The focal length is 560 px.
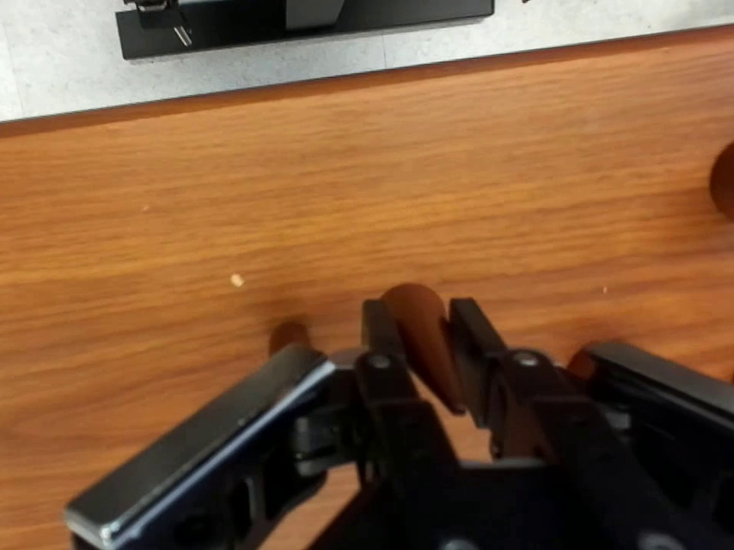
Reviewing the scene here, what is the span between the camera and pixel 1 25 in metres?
0.856

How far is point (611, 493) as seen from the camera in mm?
81

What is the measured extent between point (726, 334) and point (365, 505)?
0.769 ft

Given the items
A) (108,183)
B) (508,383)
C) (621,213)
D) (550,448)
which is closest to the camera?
(550,448)

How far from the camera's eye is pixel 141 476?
88 millimetres

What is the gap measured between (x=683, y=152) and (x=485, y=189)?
83mm

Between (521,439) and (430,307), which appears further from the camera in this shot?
(430,307)

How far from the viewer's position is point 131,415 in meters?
0.236

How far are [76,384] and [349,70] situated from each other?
80.6 cm

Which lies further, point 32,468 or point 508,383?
point 32,468

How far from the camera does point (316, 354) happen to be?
0.414 feet

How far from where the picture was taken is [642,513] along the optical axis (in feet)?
0.255

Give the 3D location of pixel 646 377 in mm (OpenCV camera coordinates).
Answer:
(59, 22, 122)

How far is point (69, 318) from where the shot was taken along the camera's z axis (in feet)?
0.734

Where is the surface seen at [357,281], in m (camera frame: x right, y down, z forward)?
(-0.004, 0.003, 0.235)

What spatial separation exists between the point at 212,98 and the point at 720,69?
8.01 inches

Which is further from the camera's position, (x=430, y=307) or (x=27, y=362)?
(x=27, y=362)

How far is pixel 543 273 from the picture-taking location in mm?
244

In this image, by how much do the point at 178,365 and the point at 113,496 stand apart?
156 millimetres

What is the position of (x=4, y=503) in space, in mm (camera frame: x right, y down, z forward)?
(-158, 100, 236)

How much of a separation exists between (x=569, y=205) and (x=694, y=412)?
5.51 inches

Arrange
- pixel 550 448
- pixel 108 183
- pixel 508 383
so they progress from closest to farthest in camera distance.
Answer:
pixel 550 448 → pixel 508 383 → pixel 108 183

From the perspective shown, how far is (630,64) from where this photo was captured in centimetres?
23.0
